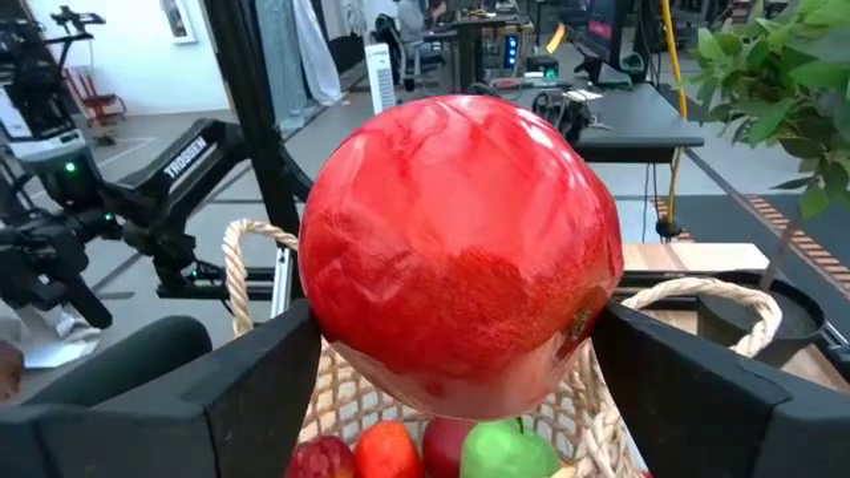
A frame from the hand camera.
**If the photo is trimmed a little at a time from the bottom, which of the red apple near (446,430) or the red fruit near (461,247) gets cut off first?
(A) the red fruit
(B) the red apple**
(B)

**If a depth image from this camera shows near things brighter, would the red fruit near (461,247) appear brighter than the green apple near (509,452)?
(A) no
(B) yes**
(B)

